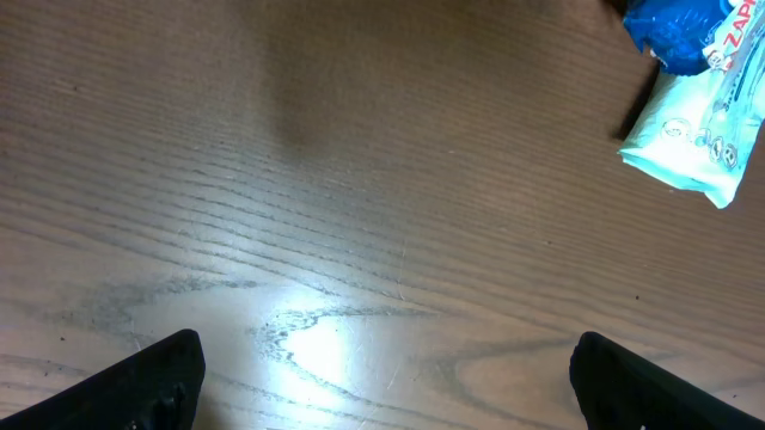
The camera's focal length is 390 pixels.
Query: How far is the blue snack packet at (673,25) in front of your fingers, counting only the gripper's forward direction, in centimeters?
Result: Approximately 12.6 centimeters.
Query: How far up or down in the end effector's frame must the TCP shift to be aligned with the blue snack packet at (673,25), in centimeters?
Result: You'd move 7.3 centimeters up.
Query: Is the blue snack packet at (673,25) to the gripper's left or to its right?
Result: Right, as far as I can tell.
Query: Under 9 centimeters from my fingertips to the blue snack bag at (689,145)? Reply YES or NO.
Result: NO
